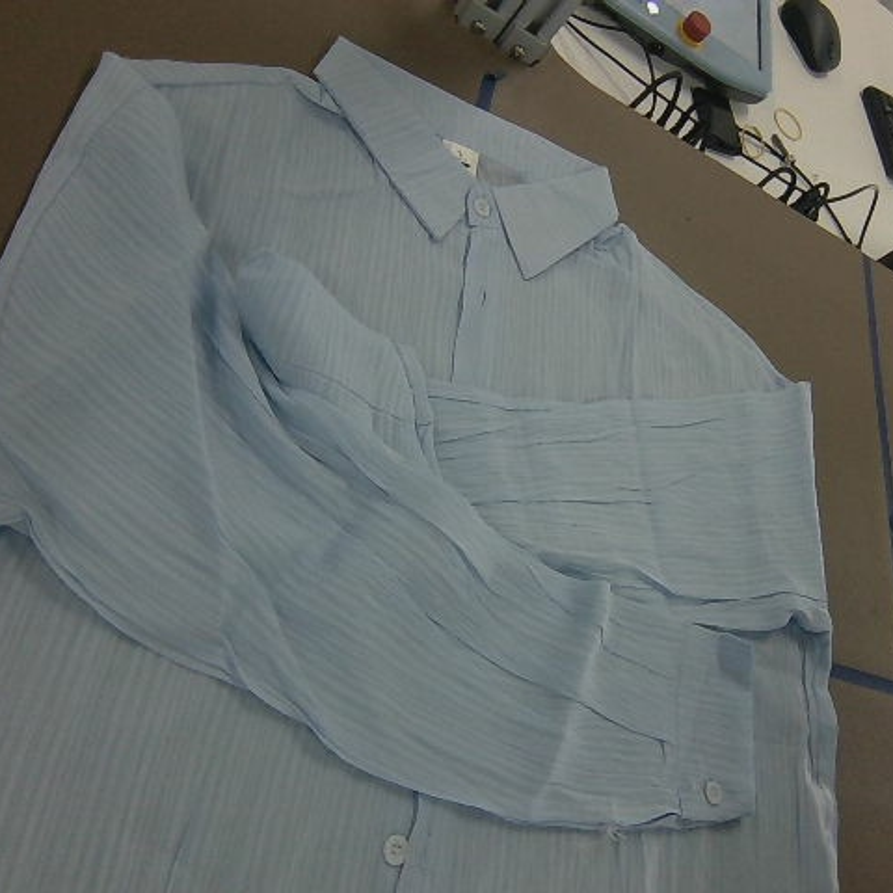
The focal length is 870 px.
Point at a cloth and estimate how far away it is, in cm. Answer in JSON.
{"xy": [164, 400], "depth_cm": 39.2}
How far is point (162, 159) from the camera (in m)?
0.436
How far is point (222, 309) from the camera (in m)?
0.417
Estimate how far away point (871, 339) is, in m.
0.757
